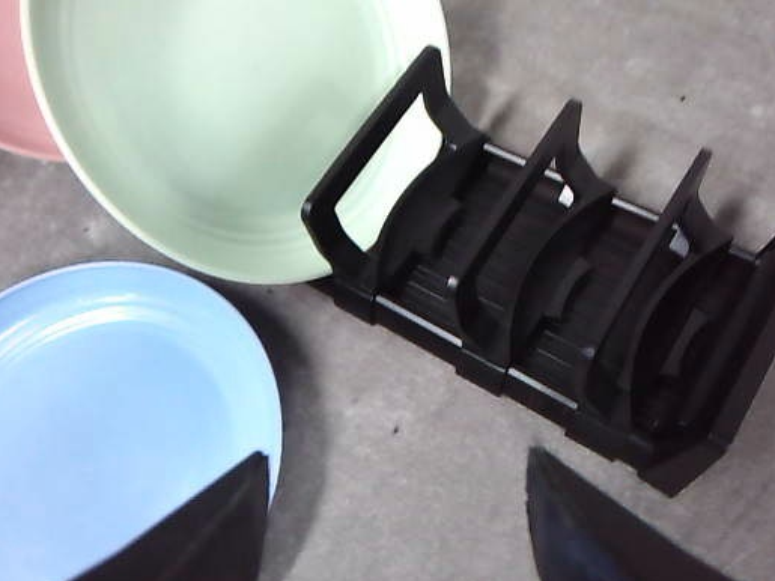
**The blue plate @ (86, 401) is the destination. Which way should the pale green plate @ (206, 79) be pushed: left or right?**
Left.

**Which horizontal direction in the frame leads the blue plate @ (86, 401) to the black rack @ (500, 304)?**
Right.

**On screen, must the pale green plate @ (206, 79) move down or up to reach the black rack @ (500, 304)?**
Down.

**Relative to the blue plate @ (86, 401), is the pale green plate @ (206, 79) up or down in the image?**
Up.

